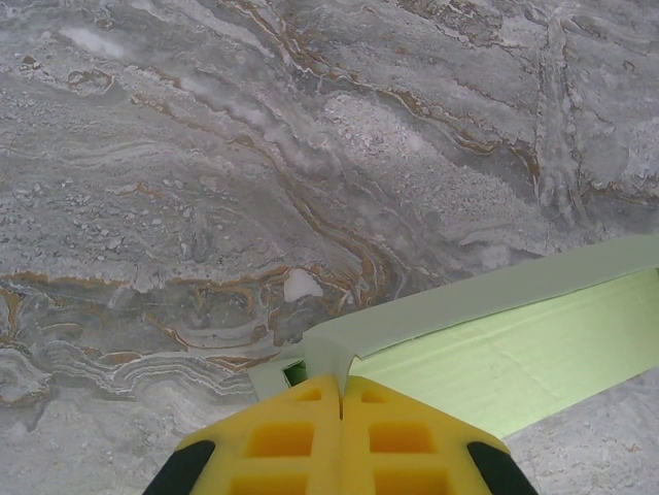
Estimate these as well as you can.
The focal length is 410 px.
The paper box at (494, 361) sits 6.1 cm from the gripper's fingertips.
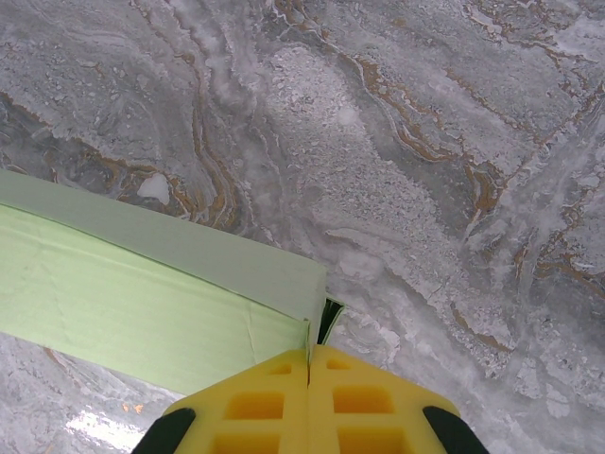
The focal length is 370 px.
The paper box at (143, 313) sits 4.8 cm from the gripper's fingertips.
